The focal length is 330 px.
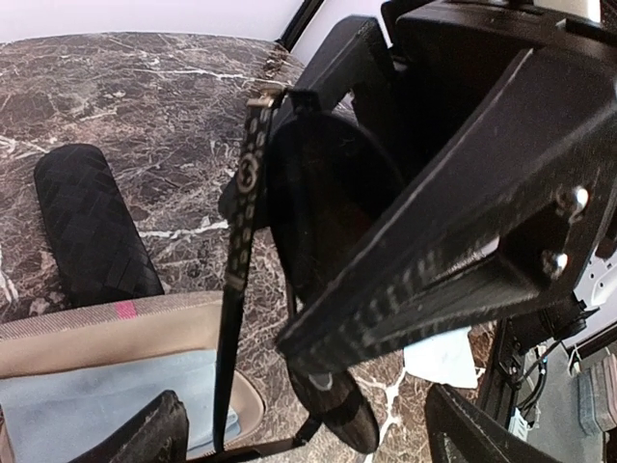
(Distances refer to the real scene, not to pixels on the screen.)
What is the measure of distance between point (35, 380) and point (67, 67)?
353mm

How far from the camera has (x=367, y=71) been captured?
3.64 inches

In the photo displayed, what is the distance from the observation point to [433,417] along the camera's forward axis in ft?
0.281

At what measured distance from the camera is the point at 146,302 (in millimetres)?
146

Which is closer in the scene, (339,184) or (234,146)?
(339,184)

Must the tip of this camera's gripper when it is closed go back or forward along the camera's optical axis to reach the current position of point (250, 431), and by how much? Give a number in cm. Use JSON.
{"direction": "forward", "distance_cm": 7.4}

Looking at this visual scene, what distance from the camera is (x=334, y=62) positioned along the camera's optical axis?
88 millimetres

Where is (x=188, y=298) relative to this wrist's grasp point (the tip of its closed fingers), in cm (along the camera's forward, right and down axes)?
(6.6, -5.9, -2.1)

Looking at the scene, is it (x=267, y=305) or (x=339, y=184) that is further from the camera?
(x=267, y=305)

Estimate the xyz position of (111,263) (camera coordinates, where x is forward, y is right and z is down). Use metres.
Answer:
(0.176, -0.114, 0.019)

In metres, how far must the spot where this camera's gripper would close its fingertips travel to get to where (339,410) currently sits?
0.022

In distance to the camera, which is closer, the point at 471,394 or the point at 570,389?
the point at 471,394

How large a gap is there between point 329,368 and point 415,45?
0.299 feet

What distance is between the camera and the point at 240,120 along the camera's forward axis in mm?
401

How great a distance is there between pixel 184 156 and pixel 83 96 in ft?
0.461

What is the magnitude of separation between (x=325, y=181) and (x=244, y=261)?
0.029 meters

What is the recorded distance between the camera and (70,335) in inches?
4.71

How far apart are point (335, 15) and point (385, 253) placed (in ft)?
2.603

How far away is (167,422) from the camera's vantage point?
0.077 metres

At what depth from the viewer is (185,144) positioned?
32.5 centimetres

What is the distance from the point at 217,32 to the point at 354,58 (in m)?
0.614

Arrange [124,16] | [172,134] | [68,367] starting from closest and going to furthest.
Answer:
[68,367] → [172,134] → [124,16]

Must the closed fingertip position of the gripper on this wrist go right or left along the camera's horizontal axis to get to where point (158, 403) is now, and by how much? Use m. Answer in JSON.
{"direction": "left", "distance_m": 0.042}

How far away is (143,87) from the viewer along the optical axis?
342 mm

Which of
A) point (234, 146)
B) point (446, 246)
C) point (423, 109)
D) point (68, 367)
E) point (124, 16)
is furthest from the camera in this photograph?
point (124, 16)

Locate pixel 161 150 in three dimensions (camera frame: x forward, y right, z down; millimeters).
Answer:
(300, -136, -80)

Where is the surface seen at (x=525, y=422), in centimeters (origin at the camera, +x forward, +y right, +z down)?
(34.1, 32.1, 26.9)
